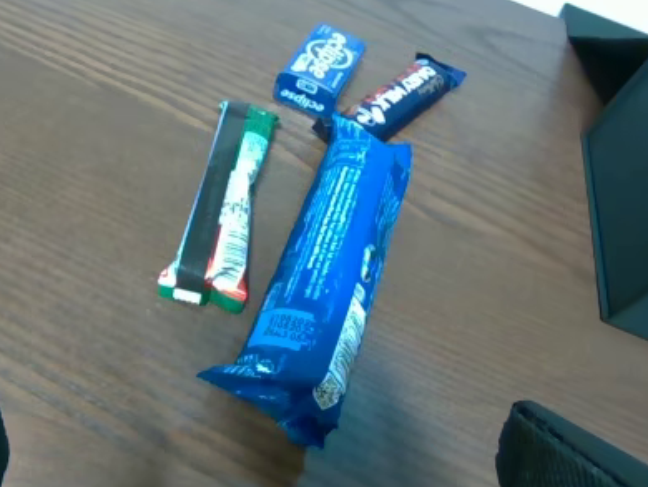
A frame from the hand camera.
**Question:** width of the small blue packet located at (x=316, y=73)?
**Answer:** 3.8 centimeters

